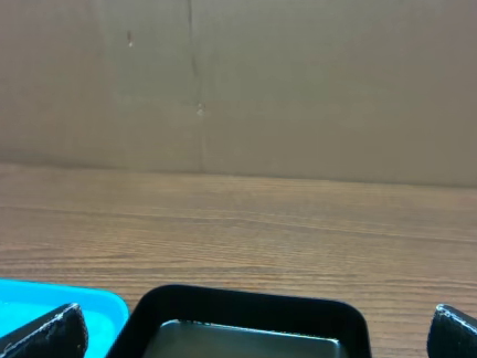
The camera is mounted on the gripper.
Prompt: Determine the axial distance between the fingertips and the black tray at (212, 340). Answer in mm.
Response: I'd say 157 millimetres.

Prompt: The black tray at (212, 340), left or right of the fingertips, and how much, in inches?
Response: For the black tray at (212, 340): 1.5 inches left.

